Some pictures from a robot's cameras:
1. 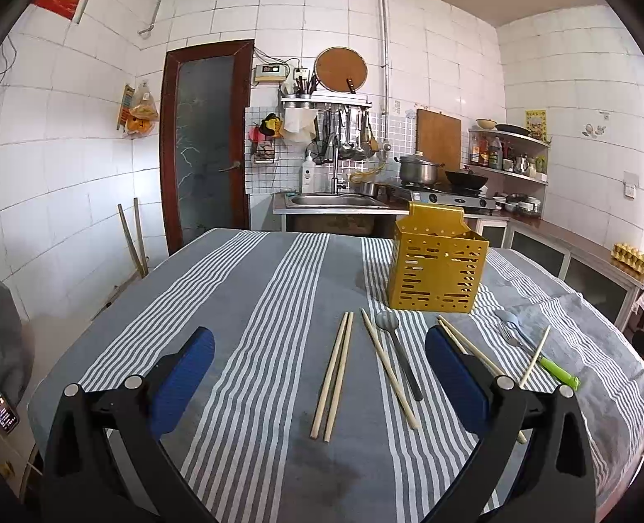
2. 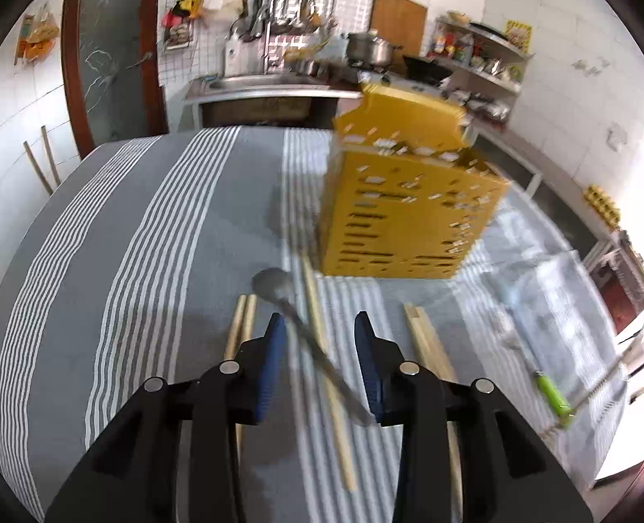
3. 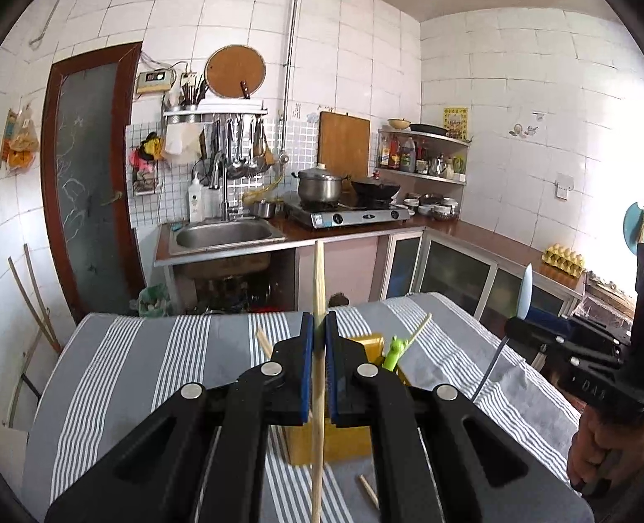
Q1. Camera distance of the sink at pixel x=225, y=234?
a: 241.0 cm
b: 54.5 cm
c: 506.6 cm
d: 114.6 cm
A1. d

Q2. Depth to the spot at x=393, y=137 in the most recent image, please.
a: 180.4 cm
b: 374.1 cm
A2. a

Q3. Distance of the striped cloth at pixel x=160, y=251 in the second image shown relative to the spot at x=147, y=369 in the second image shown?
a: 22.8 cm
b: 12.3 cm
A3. b

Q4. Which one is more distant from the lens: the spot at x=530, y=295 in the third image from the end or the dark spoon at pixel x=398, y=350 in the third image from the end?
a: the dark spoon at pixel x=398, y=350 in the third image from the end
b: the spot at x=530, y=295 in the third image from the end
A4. b

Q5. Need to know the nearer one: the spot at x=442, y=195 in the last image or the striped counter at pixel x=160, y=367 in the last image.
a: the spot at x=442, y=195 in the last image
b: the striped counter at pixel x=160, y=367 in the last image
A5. b

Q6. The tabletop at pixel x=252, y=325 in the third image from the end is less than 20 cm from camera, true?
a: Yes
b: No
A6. b

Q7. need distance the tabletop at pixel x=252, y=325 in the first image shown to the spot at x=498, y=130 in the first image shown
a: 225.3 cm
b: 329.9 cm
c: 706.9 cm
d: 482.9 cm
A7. a

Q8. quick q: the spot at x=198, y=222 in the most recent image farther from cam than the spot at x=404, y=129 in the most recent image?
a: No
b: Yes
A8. a

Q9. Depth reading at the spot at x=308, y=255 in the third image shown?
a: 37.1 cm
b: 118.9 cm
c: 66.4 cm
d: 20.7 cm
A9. b

